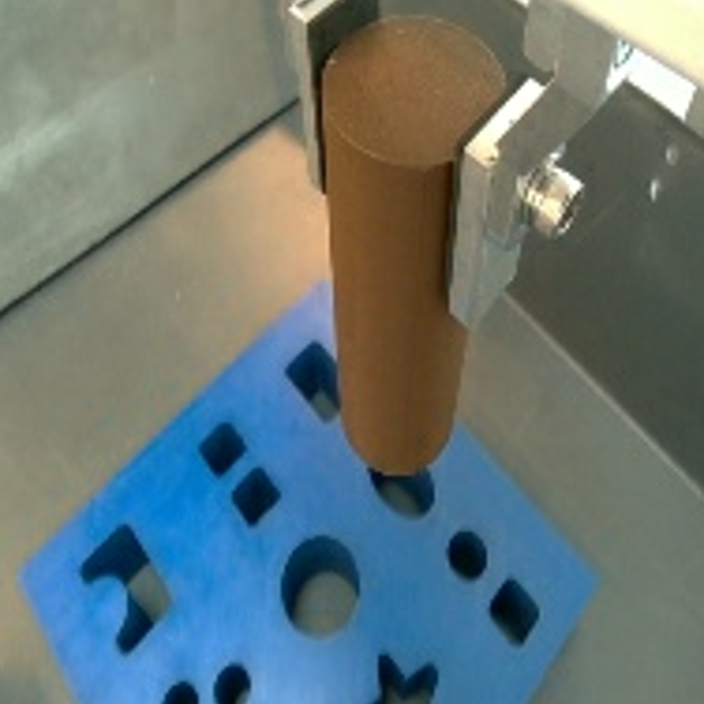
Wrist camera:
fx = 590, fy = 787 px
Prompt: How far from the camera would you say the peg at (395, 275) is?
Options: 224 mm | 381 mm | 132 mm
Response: 132 mm

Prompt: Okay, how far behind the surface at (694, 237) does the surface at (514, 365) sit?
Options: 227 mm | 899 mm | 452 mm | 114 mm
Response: 114 mm

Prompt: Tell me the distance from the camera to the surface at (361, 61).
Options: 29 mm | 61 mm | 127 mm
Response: 127 mm

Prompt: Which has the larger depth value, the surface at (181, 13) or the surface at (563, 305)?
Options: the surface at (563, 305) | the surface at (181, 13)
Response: the surface at (181, 13)

